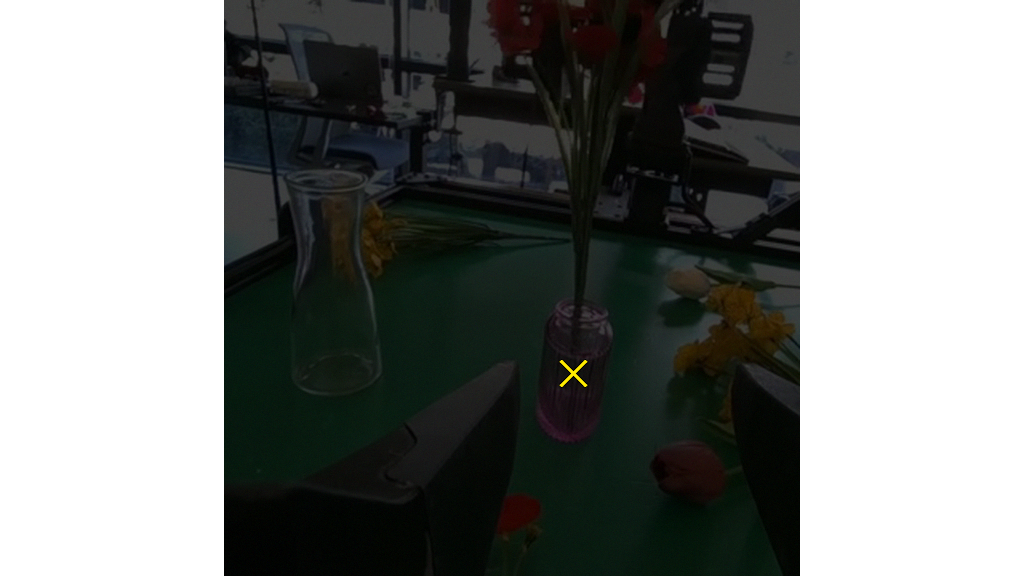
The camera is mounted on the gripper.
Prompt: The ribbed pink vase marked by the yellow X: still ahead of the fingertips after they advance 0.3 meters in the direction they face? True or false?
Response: false

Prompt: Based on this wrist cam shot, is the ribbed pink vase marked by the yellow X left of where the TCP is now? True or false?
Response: true

